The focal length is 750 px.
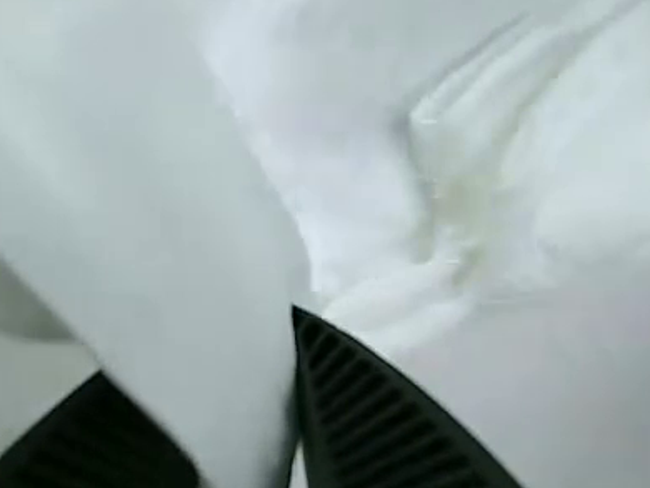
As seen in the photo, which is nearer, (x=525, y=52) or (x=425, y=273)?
(x=525, y=52)

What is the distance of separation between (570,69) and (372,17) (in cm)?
5.6

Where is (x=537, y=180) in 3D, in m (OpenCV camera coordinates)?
(0.060, -0.018, 0.213)

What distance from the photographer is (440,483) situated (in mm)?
110

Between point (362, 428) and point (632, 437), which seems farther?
point (632, 437)

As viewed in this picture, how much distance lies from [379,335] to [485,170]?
81 mm

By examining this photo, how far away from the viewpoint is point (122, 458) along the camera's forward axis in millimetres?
115

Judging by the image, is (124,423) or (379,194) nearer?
(124,423)

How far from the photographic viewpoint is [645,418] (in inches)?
9.69

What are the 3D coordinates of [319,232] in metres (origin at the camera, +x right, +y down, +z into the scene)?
(-0.002, -0.004, 0.258)

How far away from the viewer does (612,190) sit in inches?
8.45

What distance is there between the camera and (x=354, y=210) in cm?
25.9

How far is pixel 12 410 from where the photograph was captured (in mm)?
238

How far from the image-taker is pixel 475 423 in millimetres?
246

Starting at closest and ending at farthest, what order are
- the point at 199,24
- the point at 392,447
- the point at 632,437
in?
the point at 392,447, the point at 199,24, the point at 632,437

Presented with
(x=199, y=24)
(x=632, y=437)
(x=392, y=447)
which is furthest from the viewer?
(x=632, y=437)

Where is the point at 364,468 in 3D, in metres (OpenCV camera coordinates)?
(0.006, 0.034, 0.115)

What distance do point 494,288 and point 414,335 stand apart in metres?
0.035

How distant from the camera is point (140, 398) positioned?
12.5 centimetres

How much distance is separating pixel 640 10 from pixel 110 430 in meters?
0.168

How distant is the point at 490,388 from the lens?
24.1 cm

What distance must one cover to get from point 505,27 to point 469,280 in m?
0.073

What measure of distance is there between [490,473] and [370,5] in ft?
0.421
